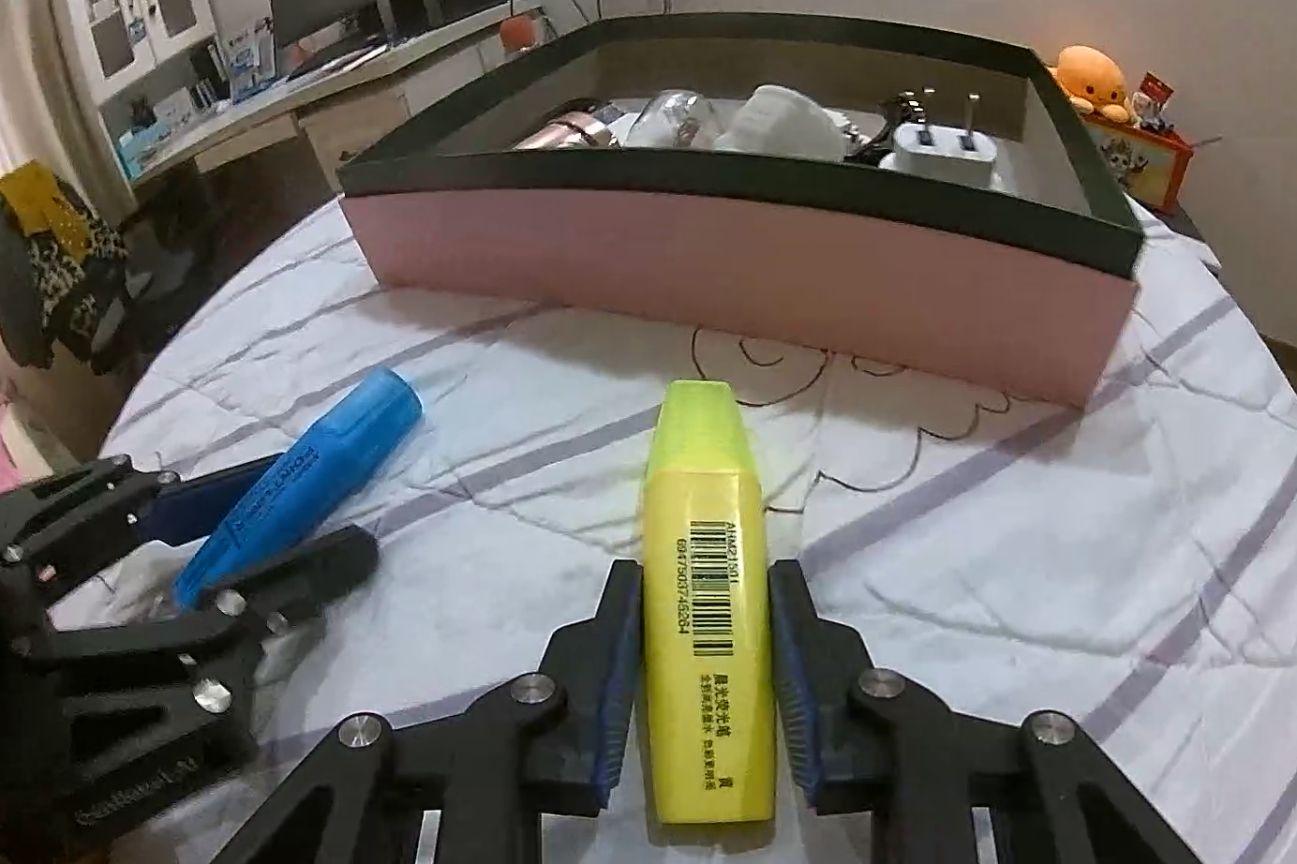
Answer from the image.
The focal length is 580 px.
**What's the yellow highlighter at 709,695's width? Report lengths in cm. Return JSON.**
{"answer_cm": 2.3}

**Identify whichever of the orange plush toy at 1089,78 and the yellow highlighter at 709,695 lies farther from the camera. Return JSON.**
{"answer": "orange plush toy"}

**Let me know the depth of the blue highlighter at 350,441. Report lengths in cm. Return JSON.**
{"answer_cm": 14.3}

